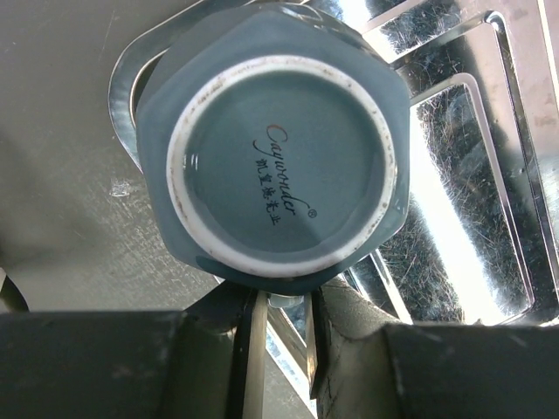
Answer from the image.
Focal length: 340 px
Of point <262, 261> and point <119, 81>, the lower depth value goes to point <262, 261>.
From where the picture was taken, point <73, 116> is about 16.4 centimeters away.
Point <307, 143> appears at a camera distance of 7.5 centimeters.
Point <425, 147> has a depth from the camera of 19.1 centimeters.
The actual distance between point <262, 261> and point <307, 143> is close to 2.9 centimeters.
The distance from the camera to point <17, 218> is 17.7 centimeters.
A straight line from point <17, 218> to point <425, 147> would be 22.4 centimeters long.
